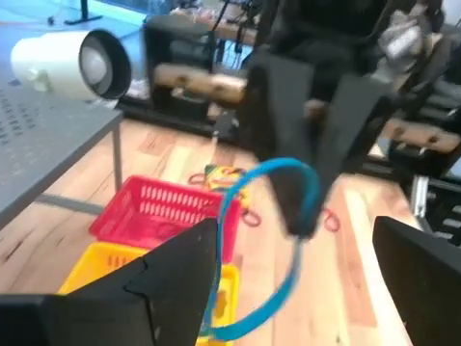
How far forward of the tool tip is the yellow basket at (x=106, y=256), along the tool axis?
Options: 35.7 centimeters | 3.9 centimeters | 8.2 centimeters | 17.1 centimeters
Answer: 17.1 centimeters
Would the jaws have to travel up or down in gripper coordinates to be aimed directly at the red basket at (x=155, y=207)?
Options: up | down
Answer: down
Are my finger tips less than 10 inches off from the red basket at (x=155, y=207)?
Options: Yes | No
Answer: No
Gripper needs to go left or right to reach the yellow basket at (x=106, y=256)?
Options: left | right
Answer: left
